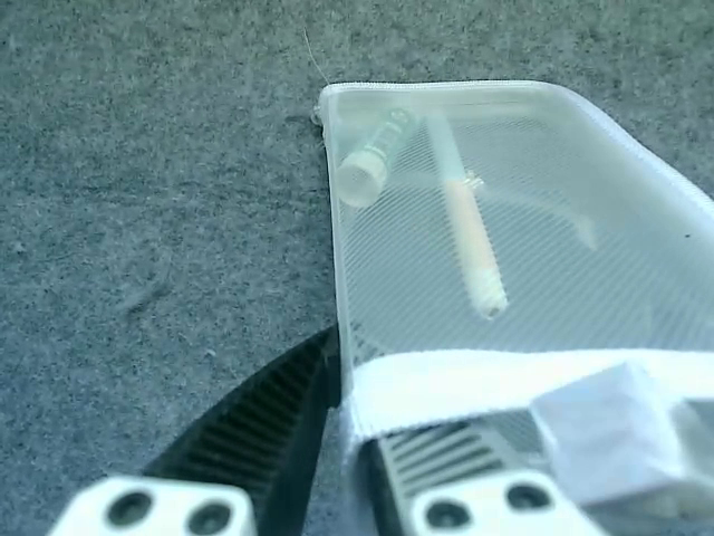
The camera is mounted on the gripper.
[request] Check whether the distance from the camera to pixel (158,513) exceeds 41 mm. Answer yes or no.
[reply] yes
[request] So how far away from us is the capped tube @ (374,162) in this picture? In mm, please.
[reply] Roughly 247 mm from the viewpoint.
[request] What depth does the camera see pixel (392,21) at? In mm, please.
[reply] Roughly 272 mm.
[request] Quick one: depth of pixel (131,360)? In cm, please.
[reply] That's 27.6 cm.
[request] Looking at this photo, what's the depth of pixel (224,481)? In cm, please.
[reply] Estimated at 8.6 cm.
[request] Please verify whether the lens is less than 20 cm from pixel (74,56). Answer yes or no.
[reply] no
